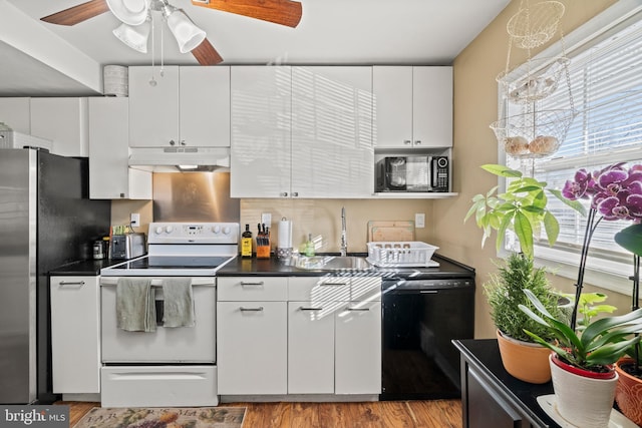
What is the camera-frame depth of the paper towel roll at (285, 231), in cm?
266.4
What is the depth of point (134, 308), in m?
2.07
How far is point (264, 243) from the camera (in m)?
2.64
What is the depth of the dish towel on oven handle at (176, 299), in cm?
206.2
